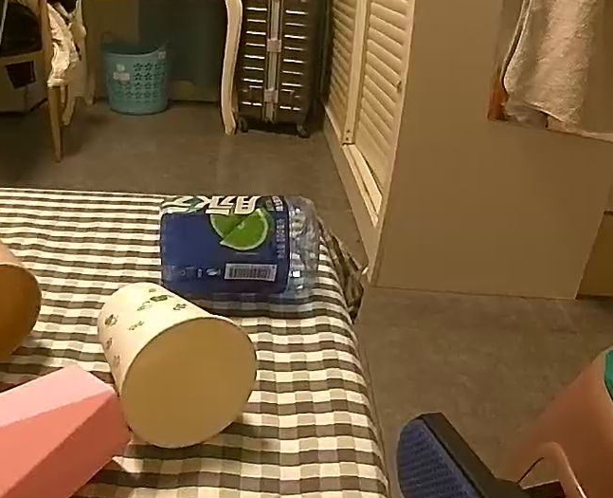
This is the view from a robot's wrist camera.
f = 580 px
camera to the pink cup at (14, 466) distance pls
Use metres.
Answer: 0.20 m
distance from pixel (444, 139) to the white paper cup at (176, 376)? Use metres.
Answer: 1.11 m
Which sits further from the lens, the white paper cup at (176, 376) or pixel (99, 1)?
Answer: pixel (99, 1)
Does pixel (215, 458) or pixel (444, 139) sit farther from the camera?
Answer: pixel (444, 139)
need distance pixel (485, 255) to the pink cup at (14, 466)
Use metres.
Answer: 1.35 m
how much farther is pixel (485, 255) compared to pixel (319, 340)
Use metres.
Answer: 1.04 m
